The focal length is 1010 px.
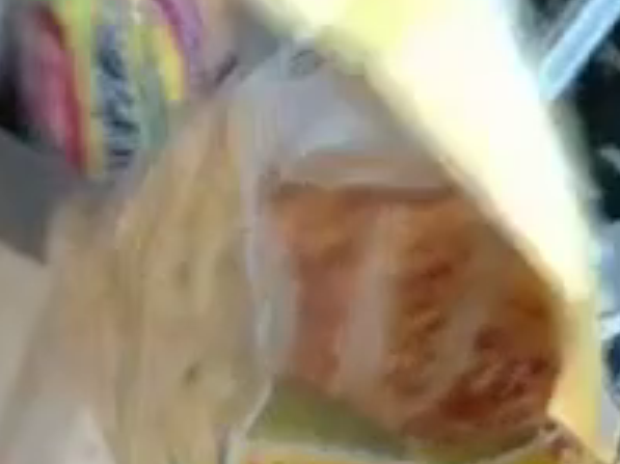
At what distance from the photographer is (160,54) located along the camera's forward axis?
31.9cm

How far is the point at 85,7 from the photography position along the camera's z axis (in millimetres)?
286

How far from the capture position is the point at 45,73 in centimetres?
29.5

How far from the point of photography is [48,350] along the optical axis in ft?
1.219

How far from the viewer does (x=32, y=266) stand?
1.238 feet

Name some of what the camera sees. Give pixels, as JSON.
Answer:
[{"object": "bag", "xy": [347, 362]}]

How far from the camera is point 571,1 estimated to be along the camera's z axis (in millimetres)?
549

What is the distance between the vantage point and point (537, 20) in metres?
0.581
